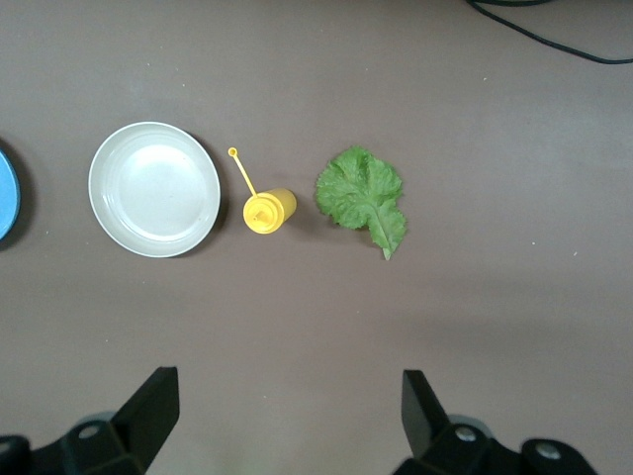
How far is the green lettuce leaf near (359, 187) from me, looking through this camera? Roughly 55.7 centimeters.
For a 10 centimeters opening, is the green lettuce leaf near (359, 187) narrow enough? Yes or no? No
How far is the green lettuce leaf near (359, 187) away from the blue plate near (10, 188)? 52.9 centimeters or so.
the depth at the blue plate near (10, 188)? Around 57.7 centimeters.
